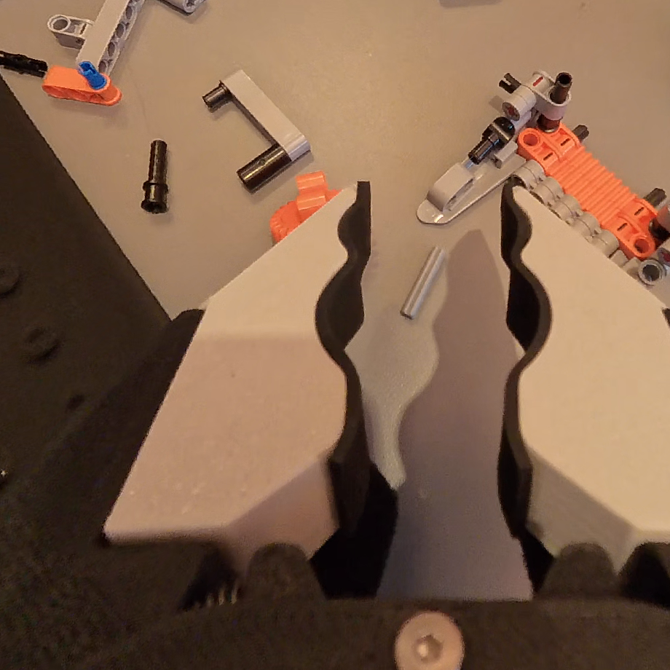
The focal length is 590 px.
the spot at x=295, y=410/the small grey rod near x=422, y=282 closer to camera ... The spot at x=295, y=410.
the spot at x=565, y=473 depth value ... 7 centimetres.
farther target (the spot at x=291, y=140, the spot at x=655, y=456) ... The spot at x=291, y=140.
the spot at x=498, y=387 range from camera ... 17 centimetres.
